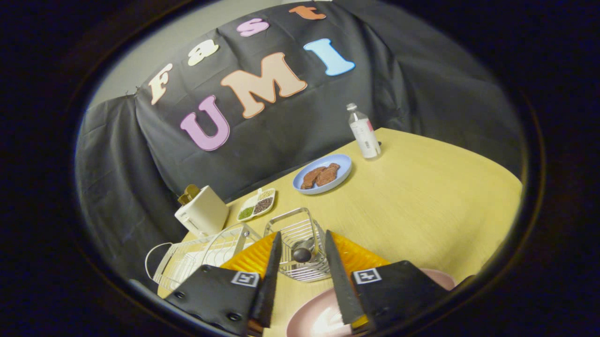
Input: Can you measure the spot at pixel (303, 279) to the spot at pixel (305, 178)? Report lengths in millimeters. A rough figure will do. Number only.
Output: 370
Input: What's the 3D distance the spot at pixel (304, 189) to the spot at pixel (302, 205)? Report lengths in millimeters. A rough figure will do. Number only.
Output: 53
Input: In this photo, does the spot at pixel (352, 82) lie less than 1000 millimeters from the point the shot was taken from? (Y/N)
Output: Y
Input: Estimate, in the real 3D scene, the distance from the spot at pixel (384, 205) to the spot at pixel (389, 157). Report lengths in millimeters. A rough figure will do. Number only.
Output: 208
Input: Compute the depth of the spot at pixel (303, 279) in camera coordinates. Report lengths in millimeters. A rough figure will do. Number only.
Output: 176
